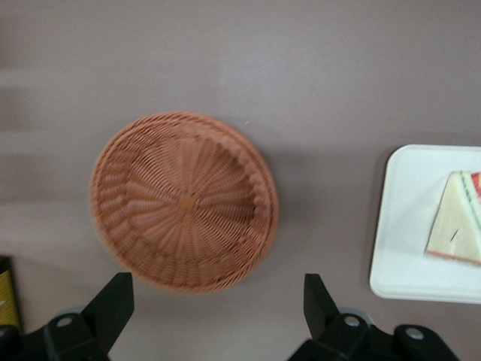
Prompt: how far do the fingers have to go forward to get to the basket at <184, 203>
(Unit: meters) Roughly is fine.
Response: 0.33 m.

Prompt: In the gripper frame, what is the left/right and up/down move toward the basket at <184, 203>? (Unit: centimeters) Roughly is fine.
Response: In the gripper's own frame, pointing the fingers straight at the basket at <184, 203> calls for a shift of 8 cm to the left and 3 cm down.

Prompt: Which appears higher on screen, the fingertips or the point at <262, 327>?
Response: In the picture, the fingertips appear higher than the point at <262, 327>.

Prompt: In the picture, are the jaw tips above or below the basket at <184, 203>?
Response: The jaw tips appear below the basket at <184, 203> in the picture.

